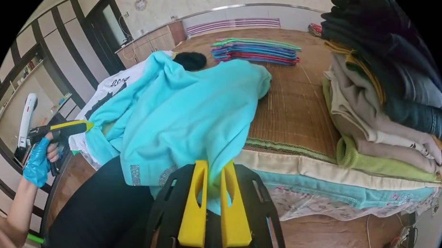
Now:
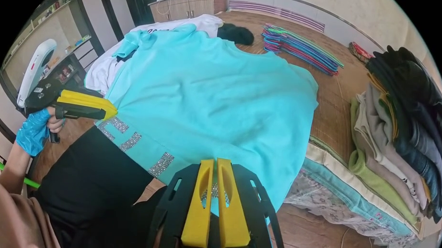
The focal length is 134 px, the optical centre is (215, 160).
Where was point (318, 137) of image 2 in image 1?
[287, 142]
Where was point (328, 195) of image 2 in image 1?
[326, 201]
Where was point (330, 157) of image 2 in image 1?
[308, 160]
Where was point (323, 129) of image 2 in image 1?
[292, 129]
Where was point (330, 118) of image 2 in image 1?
[299, 112]
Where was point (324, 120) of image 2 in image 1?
[292, 118]
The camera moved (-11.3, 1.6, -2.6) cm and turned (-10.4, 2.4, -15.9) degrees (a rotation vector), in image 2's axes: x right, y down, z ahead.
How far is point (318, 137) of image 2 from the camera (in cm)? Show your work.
In image 1: (287, 142)
Lens distortion: too large to triangulate
Depth ≈ 28.0 cm
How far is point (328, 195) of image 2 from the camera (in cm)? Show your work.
In image 1: (326, 201)
Lens distortion: too large to triangulate
Depth ≈ 32.0 cm
